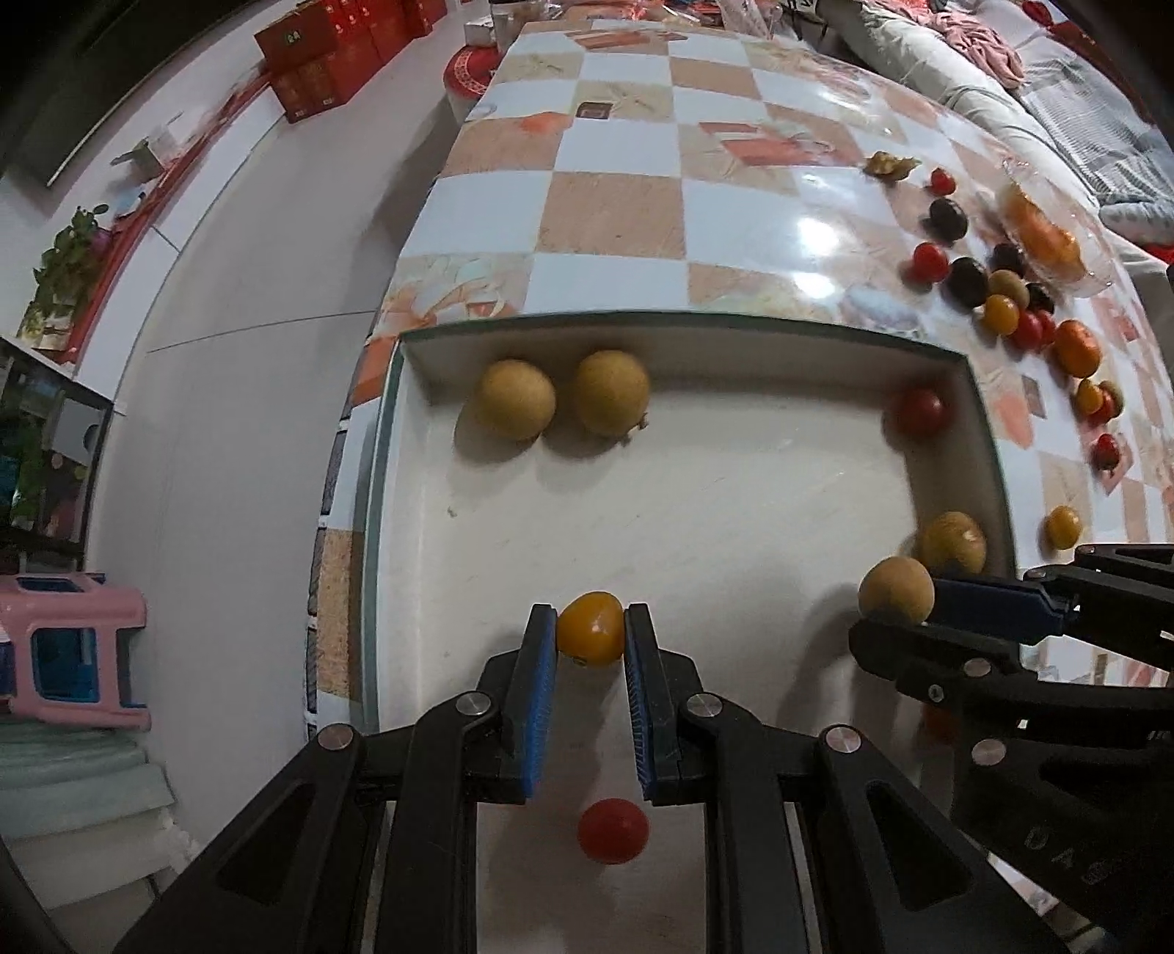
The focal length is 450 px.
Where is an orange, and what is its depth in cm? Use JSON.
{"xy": [588, 630], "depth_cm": 11.5}
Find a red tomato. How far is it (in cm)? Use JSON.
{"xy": [613, 829], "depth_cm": 10.4}
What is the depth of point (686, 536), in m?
0.145
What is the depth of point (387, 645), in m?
0.117
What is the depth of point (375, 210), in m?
0.912
